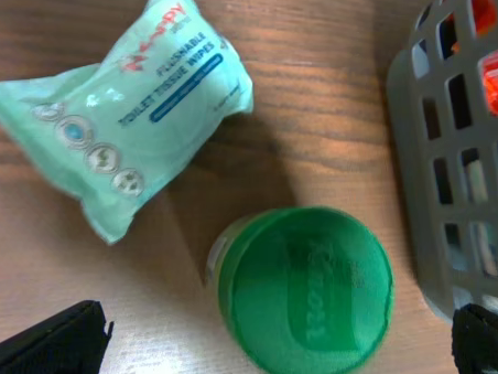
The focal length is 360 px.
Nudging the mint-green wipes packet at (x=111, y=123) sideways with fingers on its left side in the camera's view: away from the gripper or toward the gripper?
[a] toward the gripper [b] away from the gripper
a

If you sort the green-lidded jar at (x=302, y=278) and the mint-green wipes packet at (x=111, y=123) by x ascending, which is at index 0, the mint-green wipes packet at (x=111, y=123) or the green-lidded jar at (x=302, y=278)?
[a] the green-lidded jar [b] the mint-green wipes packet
b

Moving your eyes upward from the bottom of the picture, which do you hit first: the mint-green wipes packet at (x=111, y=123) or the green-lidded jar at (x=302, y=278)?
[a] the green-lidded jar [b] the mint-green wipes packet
a

